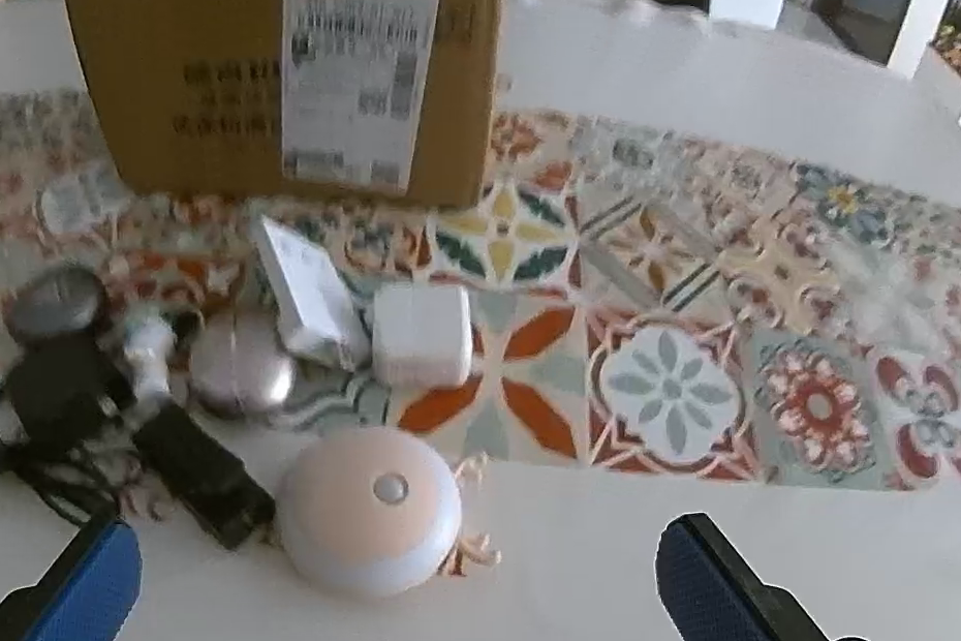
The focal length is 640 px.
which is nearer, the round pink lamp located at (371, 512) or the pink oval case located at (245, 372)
the round pink lamp
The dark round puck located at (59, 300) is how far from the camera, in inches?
around 11.8 in
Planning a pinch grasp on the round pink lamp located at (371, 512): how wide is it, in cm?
around 6.9 cm
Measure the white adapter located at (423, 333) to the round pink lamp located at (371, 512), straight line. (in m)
around 0.090 m
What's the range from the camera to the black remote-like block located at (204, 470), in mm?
around 228 mm
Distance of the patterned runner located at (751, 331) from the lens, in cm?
around 32.3 cm
